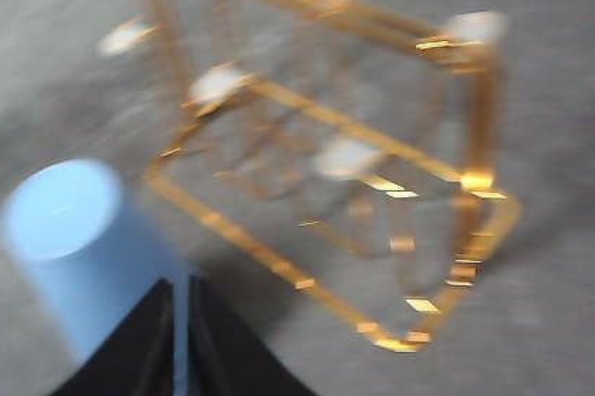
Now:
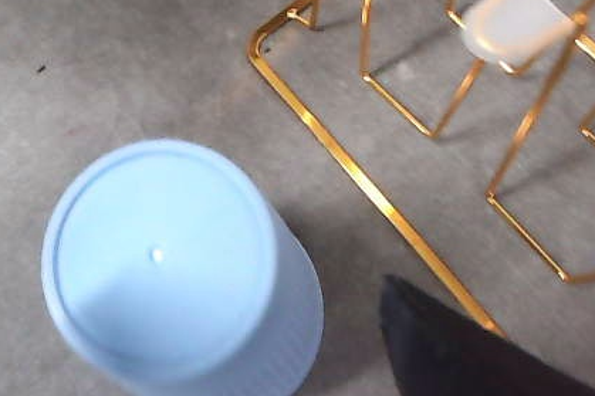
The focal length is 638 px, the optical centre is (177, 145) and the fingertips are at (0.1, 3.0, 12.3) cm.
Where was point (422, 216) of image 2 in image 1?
[274, 244]
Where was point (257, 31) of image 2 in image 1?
[149, 164]
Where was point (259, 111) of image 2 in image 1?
[155, 212]
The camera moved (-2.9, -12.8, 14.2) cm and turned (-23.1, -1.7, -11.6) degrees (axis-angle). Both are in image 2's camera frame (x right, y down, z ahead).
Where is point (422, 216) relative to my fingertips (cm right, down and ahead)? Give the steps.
Match in image 1: (274, 244)
Lens distortion: small
Corrected for the turn = (274, 244) rotated by (23.1, 1.7, 11.6) degrees = (299, 4)
Parallax in y = 4 - 216 = -212 px
Pixels from centre = 4 - 145 = -141 px
Depth = (focal length × move down - pixels from centre × move ahead) / parallax = (638 × (-12.8) - (-141) × 14.2) / (-212) = (-8166.4 - (-2002.2)) / (-212) = -6164.2 / (-212) = 29.1 cm
Right of the camera = (x - centre x) × depth / focal length = (422 - 177) × 29.1 / 638 = 11.2 cm
Down from the camera = (y - centre y) × depth / focal length = (216 - 145) × 29.1 / 638 = 3.2 cm
From the fingertips = (right, down, depth) - fingertips = (11.2, 3.2, 29.1) - (0.1, 3.0, 12.3) = (11.1, 0.2, 16.8) cm
Would closing now pinch that exact spot? no
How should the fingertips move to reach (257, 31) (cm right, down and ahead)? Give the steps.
Match in image 1: (149, 164)
Lens distortion: small
Corrected for the turn = (149, 164) rotated by (23.1, 1.7, 11.6) degrees = (191, -108)
Parallax in y = -108 - 31 = -139 px
Pixels from centre = -108 - 145 = -253 px
Depth = (focal length × move down - pixels from centre × move ahead) / parallax = (638 × (-12.8) - (-253) × 14.2) / (-139) = (-8166.4 - (-3592.6)) / (-139) = -4573.8 / (-139) = 32.9 cm
Right of the camera = (x - centre x) × depth / focal length = (257 - 177) × 32.9 / 638 = 4.1 cm
Down from the camera = (y - centre y) × depth / focal length = (31 - 145) × 32.9 / 638 = -5.9 cm
From the fingertips = (right, down, depth) - fingertips = (4.1, -5.9, 32.9) - (0.1, 3.0, 12.3) = (4.0, -8.9, 20.6) cm
Would closing now pinch that exact spot? no
